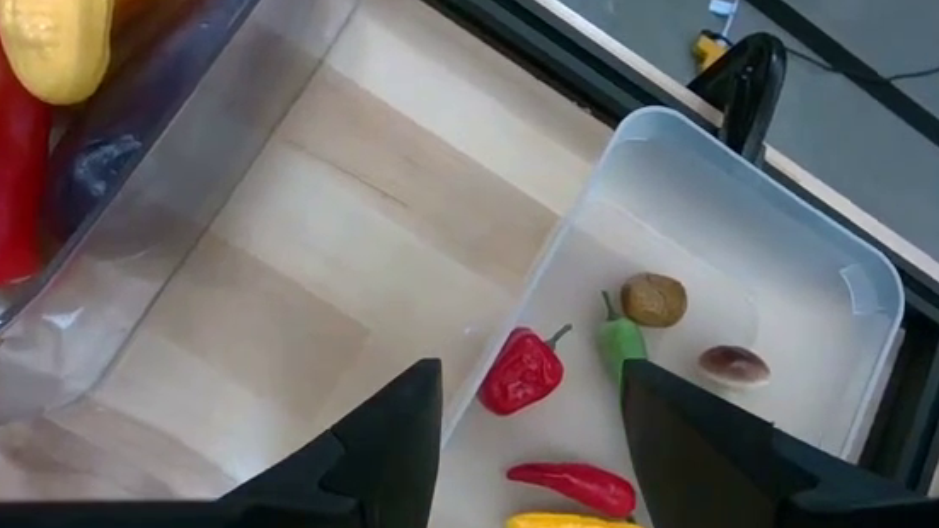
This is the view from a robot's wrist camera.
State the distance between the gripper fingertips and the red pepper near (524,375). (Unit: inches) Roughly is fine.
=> 4 inches.
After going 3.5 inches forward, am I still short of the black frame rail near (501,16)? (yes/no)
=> Yes.
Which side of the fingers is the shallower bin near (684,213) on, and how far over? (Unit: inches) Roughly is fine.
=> Right: 3 inches.
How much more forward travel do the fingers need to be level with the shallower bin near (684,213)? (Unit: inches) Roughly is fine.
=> 6 inches.
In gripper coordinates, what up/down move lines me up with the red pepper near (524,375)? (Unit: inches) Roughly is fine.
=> Down: 2 inches.
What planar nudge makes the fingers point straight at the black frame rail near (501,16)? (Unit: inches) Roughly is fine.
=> Left: 0 inches; up: 3 inches.
